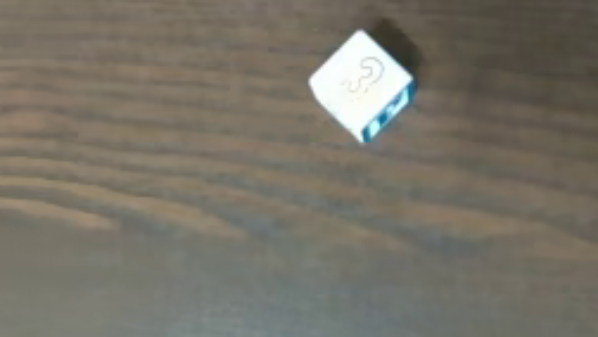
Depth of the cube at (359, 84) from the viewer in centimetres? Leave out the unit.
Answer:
30.9
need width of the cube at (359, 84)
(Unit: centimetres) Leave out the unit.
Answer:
3.5
